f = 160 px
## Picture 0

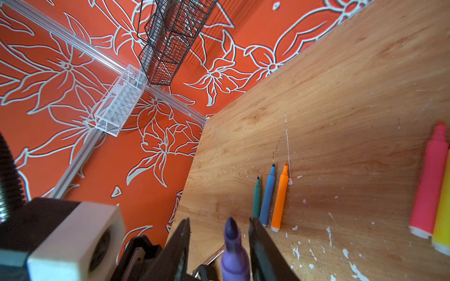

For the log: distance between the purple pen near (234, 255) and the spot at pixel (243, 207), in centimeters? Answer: Straight line: 33.3 centimetres.
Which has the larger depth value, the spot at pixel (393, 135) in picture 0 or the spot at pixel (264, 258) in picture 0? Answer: The spot at pixel (393, 135) in picture 0 is deeper.
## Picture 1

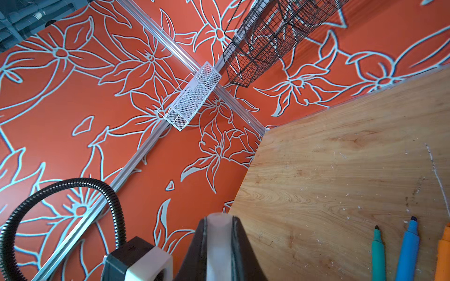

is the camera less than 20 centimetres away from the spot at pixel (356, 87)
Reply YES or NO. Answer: NO
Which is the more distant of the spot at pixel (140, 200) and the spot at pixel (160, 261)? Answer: The more distant is the spot at pixel (140, 200).
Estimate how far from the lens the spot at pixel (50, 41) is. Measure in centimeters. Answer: 55.9 centimetres, roughly.
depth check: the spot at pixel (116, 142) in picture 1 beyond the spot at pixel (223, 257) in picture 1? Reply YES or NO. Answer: YES
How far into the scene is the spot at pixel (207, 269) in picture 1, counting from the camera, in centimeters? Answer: Somewhere near 8.7 centimetres.
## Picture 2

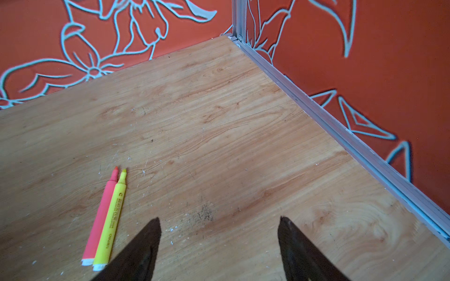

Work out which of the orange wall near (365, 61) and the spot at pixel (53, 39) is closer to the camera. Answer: The orange wall near (365, 61) is the nearer one.
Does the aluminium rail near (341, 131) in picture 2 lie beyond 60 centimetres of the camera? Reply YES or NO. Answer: NO
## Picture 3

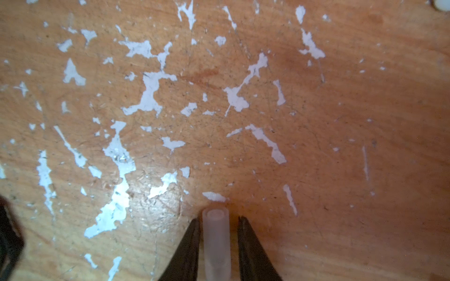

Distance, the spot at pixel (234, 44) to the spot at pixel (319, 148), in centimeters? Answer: About 8.1 centimetres, straight-line.
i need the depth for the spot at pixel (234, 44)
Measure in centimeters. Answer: Around 9.7 centimetres.
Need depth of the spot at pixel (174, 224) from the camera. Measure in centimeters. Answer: That's 9.8 centimetres.
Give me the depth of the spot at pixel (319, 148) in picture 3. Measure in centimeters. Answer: It's roughly 9.8 centimetres from the lens.
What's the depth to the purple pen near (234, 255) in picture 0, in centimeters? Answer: 7.4 centimetres.
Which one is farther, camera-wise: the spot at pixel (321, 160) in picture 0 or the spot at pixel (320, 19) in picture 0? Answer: the spot at pixel (320, 19) in picture 0
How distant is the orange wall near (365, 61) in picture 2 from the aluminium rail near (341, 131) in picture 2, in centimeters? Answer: They're about 12.7 centimetres apart.
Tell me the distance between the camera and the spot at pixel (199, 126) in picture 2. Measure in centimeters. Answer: Around 30.6 centimetres.
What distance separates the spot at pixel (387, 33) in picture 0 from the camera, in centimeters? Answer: It's 28.2 centimetres away.
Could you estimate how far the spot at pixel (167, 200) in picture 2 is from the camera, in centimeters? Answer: Looks like 23.5 centimetres.
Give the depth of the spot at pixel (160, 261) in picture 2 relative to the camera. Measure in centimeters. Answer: Looks like 19.4 centimetres.
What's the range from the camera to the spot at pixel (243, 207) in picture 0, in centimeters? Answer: It's about 38.3 centimetres away.
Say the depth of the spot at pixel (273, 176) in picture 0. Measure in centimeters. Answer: Looks like 34.1 centimetres.
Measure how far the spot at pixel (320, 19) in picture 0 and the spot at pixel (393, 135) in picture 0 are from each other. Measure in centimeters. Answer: 35.3 centimetres
